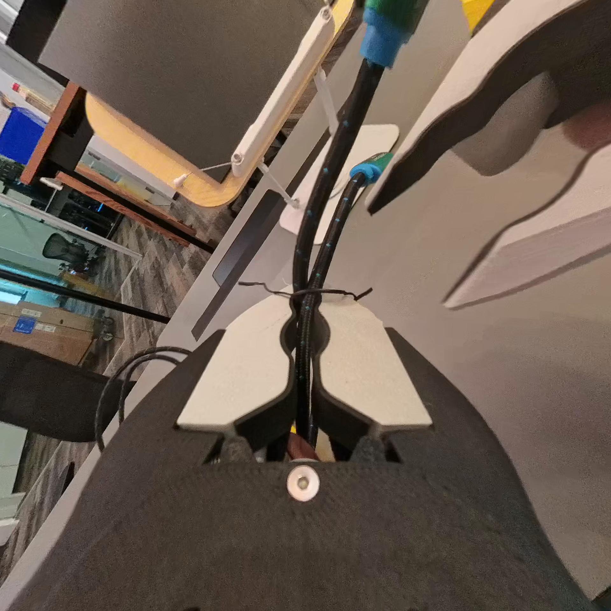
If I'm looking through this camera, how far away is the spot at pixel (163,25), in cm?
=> 32 centimetres
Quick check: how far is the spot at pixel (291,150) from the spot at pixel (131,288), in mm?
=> 3751 millimetres
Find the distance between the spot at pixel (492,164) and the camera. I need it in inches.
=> 5 inches
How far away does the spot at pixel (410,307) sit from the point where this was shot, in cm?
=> 30 centimetres
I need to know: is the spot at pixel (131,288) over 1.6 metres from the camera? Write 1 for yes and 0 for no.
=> 1
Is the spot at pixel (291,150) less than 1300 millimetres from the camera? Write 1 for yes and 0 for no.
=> 1
